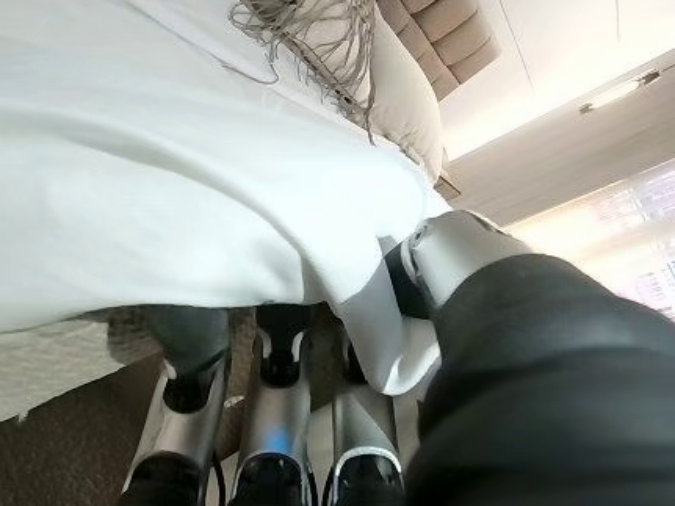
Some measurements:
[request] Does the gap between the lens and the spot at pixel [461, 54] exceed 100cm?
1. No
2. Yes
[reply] 2. Yes
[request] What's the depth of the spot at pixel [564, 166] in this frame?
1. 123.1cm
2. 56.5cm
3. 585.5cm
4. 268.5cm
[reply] 4. 268.5cm
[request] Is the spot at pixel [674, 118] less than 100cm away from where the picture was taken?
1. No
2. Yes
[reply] 1. No
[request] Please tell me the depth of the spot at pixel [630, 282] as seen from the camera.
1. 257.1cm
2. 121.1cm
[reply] 1. 257.1cm
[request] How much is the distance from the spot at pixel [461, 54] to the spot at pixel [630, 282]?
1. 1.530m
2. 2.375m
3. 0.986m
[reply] 1. 1.530m
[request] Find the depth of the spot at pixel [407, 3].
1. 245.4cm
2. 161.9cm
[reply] 2. 161.9cm
